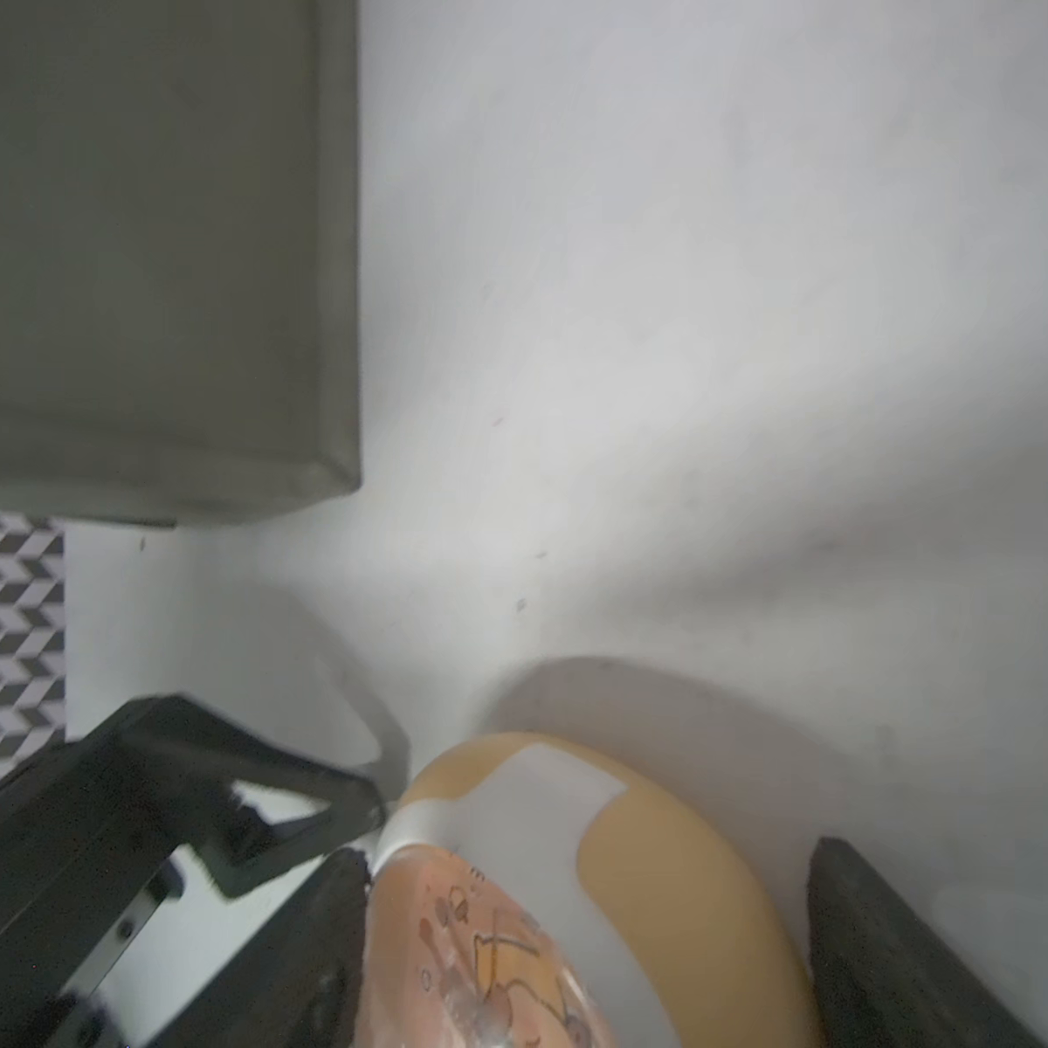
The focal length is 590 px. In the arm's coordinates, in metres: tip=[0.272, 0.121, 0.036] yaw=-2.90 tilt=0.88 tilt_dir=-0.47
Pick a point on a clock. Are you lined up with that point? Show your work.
Clock: pixel (626, 872)
Where the gripper would land if lowered straight down: (641, 814)
Error right in the picture ~ 0.018 m (as if seen from straight overhead; perspective puts the point's pixel left of the landing spot)
Error up in the picture ~ 0.005 m (as if seen from straight overhead; perspective puts the point's pixel below the landing spot)
Picture right, in the arm's axes = (cos(yaw), sin(yaw)) = (cos(-2.90), sin(-2.90)) = (-0.971, -0.239)
Picture up, in the arm's axes = (-sin(yaw), cos(yaw)) = (0.239, -0.971)
Move = error right * picture right + error up * picture up = 0.018 * (-0.971, -0.239) + 0.005 * (0.239, -0.971) = (-0.016, -0.009) m
New position = tip + move = (0.272, 0.121) + (-0.016, -0.009) = (0.256, 0.112) m
Distance to move = sqrt((-0.016)**2 + (-0.009)**2) = 0.018 m
Lined up (within 0.02 m)? 0.018 < 0.02, so yes
